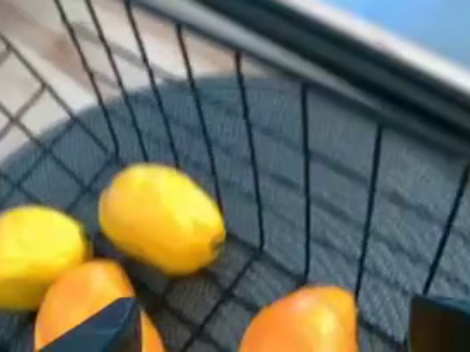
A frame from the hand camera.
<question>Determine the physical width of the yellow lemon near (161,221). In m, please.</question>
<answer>Around 0.047 m, I'd say.</answer>
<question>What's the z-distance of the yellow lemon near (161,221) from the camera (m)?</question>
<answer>Roughly 0.265 m.</answer>
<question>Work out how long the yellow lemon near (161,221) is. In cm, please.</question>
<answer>It measures roughly 6.6 cm.</answer>
